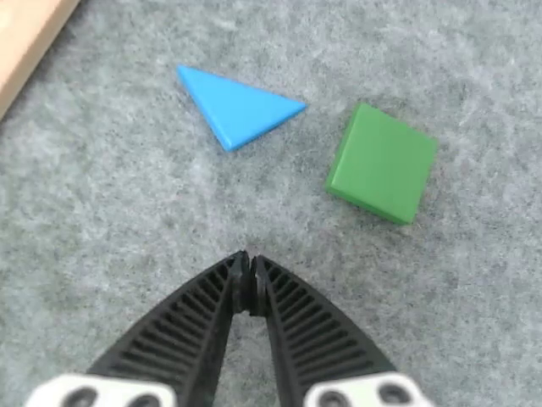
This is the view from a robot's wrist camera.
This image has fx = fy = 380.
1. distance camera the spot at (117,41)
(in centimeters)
13.8 cm
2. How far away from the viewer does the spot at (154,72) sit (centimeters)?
14.0 cm
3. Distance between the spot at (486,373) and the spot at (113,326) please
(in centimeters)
14.2 cm
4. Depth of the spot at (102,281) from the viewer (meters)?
0.128 m
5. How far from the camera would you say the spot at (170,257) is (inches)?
5.3 in
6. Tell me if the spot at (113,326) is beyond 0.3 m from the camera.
No
